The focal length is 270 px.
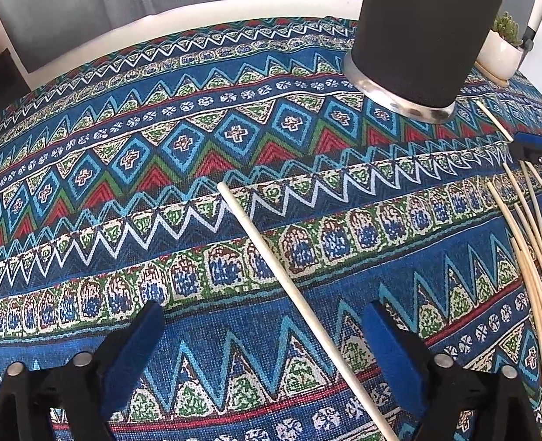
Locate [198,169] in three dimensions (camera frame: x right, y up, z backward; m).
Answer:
(-0.042, 0.030, -0.152)

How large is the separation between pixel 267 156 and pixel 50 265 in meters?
0.15

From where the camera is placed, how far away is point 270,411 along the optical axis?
96 millimetres

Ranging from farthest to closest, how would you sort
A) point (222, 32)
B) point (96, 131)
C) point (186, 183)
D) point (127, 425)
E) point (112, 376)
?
point (222, 32)
point (96, 131)
point (186, 183)
point (127, 425)
point (112, 376)

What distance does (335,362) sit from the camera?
10.6cm

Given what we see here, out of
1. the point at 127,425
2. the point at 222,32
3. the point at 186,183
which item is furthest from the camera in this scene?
the point at 222,32

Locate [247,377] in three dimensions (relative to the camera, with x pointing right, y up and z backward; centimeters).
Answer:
(-1.0, -6.8, -10.3)

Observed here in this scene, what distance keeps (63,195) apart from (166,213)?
0.08 m

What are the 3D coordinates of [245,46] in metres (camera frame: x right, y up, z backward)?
(-0.024, 0.173, -0.227)

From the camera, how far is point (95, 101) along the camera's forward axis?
0.19 metres

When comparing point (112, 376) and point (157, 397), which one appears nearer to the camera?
point (112, 376)

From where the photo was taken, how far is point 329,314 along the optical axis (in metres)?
0.12

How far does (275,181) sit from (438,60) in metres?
0.15

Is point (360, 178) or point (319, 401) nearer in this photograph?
point (319, 401)

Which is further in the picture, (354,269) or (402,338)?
(354,269)

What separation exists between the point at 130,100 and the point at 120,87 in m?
0.03

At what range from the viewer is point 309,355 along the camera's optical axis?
10.8 cm

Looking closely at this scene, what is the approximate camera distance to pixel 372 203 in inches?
5.70

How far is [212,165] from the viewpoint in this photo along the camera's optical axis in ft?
0.50

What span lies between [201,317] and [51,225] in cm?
12.1

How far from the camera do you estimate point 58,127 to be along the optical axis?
0.577 feet

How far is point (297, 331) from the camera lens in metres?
0.11

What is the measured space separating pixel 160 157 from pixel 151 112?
0.171 ft
